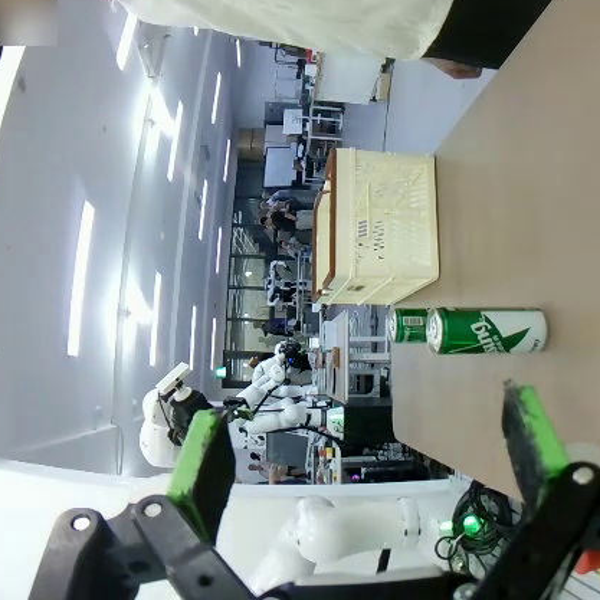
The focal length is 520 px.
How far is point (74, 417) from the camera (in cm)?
273.3
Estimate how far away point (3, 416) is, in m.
1.95
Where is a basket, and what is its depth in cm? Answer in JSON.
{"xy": [377, 251], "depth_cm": 94.2}
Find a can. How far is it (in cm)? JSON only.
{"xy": [456, 330], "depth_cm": 55.7}
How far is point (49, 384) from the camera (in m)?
2.46
